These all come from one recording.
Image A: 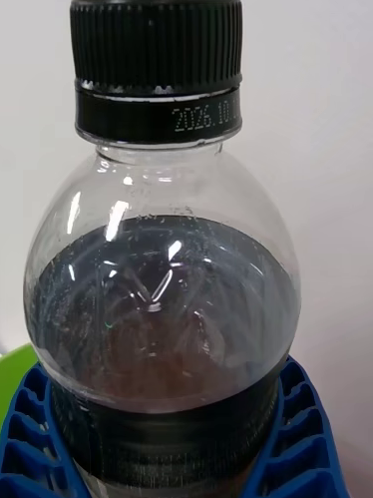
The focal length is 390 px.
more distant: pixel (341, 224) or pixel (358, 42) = Pixel (341, 224).
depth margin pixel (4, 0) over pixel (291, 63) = 12.4 cm.
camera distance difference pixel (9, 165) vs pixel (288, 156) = 21.7 cm.
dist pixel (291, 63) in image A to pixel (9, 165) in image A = 35.7 cm.
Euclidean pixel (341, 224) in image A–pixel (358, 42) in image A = 9.3 cm.
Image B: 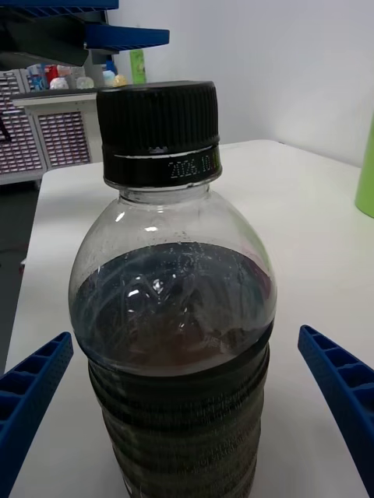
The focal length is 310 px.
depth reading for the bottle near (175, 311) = 8.2 cm.
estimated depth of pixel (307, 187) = 52.2 cm.
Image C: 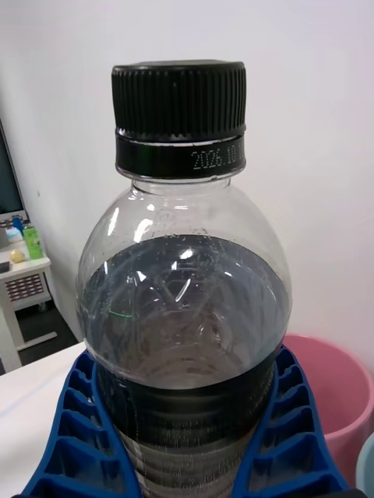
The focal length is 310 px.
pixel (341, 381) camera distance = 35.5 cm.
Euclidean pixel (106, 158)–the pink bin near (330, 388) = 76.9 cm.
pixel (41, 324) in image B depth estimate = 27.0 cm.
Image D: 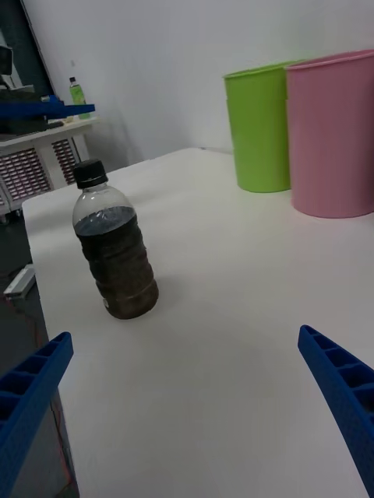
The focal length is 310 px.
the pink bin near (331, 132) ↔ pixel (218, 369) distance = 35.5 cm.
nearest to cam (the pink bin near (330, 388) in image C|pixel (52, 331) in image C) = The pink bin near (330, 388) in image C.
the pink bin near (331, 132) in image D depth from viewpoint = 42.3 cm.
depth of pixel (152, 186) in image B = 8.2 cm.
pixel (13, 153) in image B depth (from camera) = 292.9 cm.
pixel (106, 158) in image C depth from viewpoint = 86.6 cm.
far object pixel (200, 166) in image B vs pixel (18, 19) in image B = Pixel (18, 19) in image B.
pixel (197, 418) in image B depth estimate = 9.2 cm.
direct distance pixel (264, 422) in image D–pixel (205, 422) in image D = 4.6 cm.
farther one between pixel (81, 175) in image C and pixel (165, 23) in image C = Pixel (81, 175) in image C.
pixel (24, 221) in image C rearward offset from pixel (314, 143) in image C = 262.4 cm.
